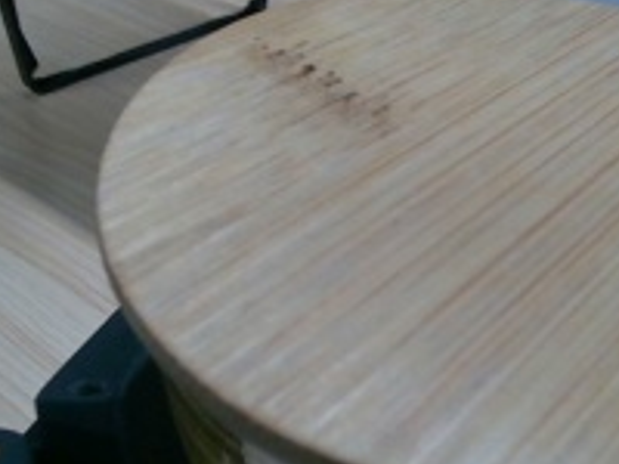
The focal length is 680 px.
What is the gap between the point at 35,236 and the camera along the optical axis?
319 mm

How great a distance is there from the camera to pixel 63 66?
18.32 inches

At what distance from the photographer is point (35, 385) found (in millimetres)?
250

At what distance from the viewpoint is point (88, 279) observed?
295mm

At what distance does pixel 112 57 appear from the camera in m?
0.464

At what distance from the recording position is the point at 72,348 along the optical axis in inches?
10.35

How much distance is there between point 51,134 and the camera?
0.394 m

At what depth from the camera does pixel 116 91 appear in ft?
1.426
